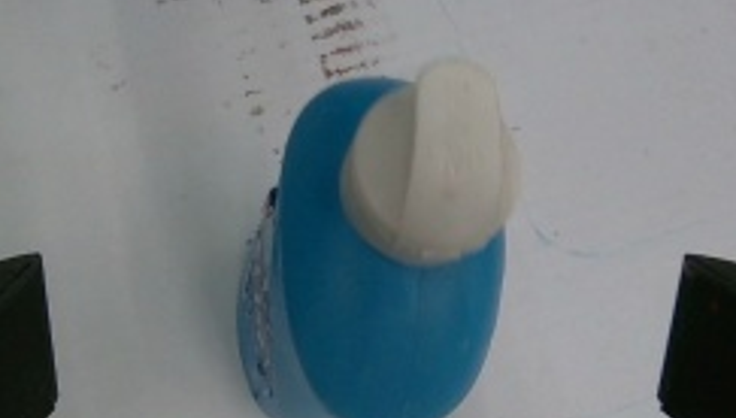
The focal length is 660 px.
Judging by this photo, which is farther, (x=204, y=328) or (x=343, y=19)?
(x=343, y=19)

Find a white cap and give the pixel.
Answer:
[428, 180]

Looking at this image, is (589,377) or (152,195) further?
(589,377)

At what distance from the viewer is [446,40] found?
0.361m

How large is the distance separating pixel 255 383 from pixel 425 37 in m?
0.201

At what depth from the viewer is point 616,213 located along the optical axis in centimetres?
35.6

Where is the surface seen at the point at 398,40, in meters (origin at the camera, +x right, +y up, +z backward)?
(0.015, 0.088, -0.354)

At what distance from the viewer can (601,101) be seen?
0.373m

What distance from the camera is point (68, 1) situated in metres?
0.316

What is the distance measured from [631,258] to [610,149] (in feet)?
0.194

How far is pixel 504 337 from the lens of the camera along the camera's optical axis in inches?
12.64

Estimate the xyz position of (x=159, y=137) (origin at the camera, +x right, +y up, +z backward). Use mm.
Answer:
(-100, 34, -307)

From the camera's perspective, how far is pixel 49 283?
277 millimetres

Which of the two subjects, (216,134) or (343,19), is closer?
(216,134)

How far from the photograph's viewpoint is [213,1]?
0.335m

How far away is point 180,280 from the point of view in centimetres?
29.1

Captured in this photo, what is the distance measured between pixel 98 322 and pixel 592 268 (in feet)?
0.787

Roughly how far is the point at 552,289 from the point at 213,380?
170 mm
